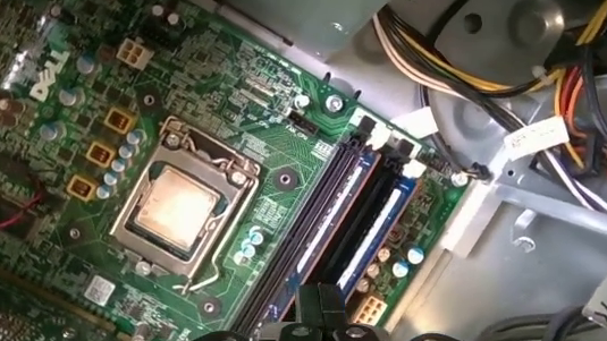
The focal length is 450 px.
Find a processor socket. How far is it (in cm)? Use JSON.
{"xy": [196, 185], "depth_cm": 21.3}
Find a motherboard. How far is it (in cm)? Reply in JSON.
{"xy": [151, 177], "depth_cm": 21.3}
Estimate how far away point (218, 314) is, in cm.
22.4
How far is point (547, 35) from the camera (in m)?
0.226
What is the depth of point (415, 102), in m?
0.225
